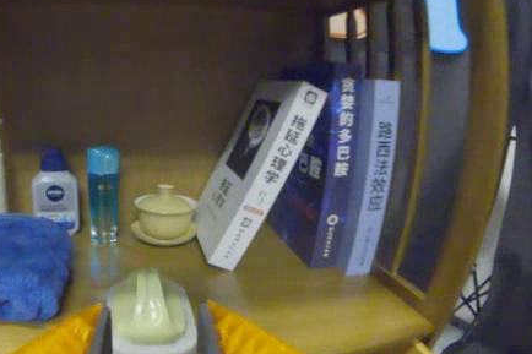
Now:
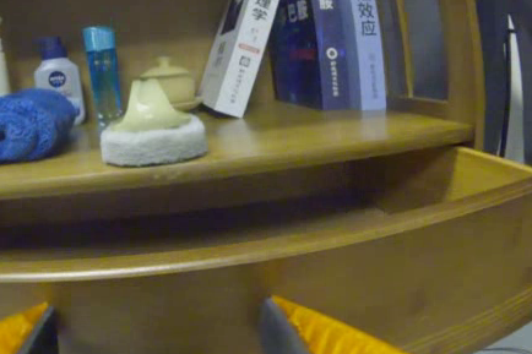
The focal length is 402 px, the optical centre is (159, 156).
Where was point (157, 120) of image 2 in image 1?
[157, 333]
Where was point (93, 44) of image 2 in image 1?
[96, 167]
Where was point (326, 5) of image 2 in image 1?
[341, 172]
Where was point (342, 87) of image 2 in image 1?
[333, 249]
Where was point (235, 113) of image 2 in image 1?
[227, 267]
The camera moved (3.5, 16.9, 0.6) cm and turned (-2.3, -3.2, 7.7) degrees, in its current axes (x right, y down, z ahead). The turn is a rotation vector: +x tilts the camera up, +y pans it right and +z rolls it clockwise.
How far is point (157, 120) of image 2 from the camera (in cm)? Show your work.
Match in image 1: (157, 333)
Lens distortion: too large to triangulate
Estimated depth ≈ 26.9 cm
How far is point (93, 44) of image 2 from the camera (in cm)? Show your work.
Match in image 1: (96, 167)
Lens distortion: too large to triangulate
Estimated depth ≈ 50.0 cm
